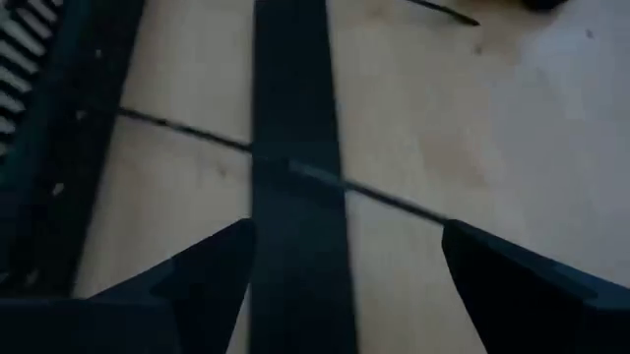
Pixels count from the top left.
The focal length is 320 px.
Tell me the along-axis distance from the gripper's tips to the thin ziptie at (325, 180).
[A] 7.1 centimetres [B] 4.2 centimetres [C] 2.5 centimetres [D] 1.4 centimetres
A
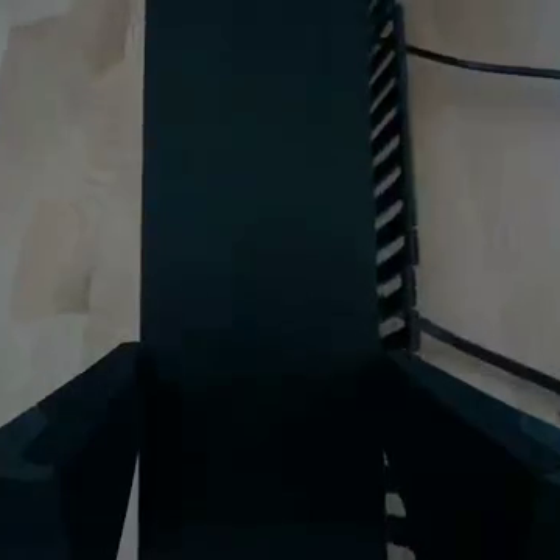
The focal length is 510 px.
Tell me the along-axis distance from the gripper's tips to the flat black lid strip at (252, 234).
0.9 centimetres
